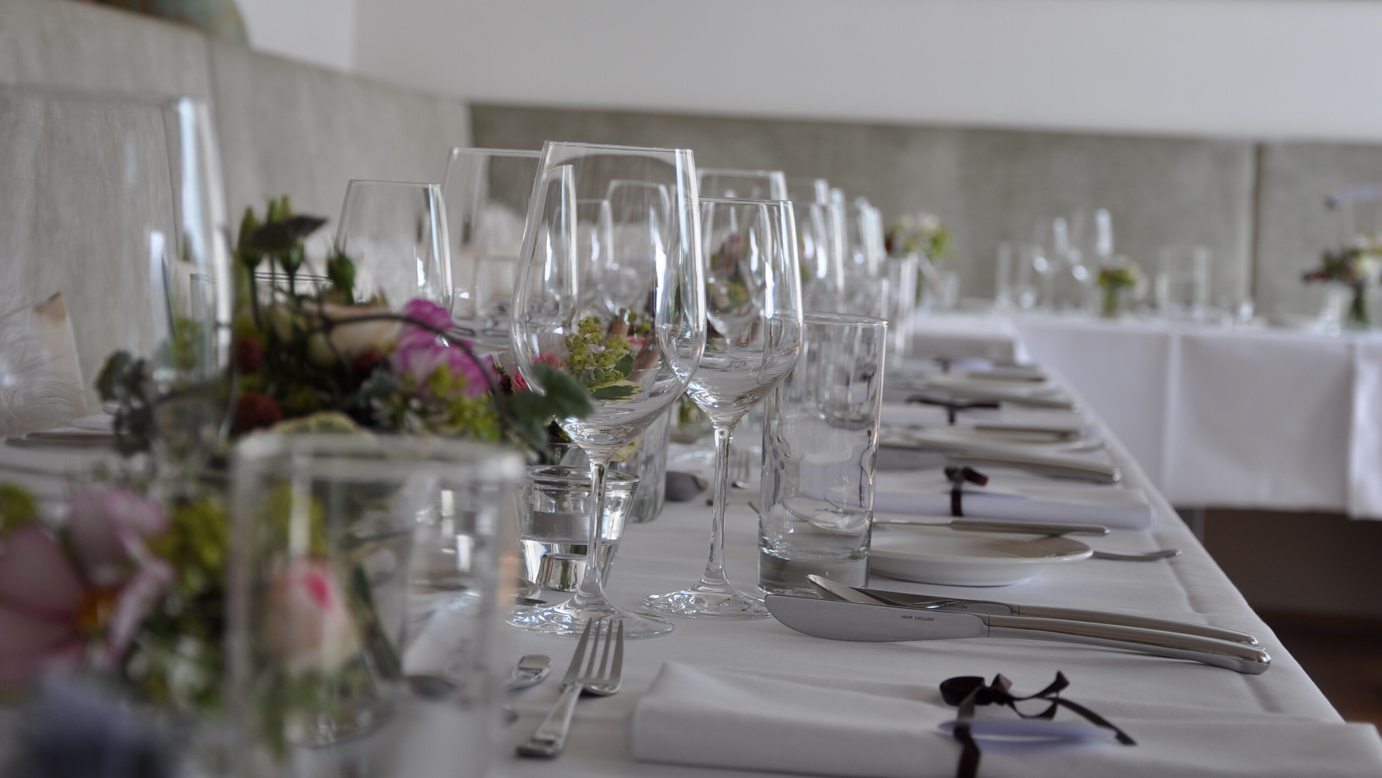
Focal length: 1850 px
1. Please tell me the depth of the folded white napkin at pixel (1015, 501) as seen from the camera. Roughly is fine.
roughly 1.11 metres
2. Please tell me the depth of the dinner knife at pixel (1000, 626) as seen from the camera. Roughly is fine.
roughly 0.84 metres
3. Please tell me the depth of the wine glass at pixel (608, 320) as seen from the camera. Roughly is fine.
roughly 0.85 metres
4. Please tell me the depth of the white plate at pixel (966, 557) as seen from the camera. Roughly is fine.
roughly 0.94 metres
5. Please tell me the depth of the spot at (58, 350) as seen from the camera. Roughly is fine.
roughly 0.69 metres
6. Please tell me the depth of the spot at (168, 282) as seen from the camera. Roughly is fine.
roughly 0.65 metres
